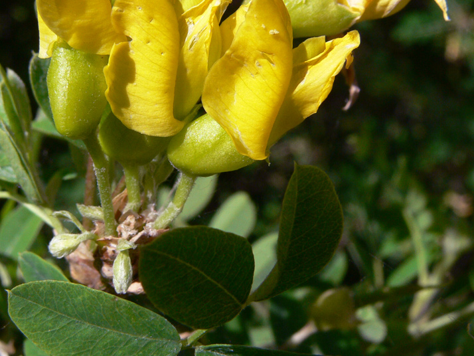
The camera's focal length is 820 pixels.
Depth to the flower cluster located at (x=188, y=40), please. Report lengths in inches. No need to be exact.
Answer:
4 inches
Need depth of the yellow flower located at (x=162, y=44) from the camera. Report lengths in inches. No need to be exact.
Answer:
4 inches
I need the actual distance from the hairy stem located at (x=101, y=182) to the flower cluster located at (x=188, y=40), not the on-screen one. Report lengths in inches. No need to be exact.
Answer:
1 inch
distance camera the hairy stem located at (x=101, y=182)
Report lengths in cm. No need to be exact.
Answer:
11 centimeters
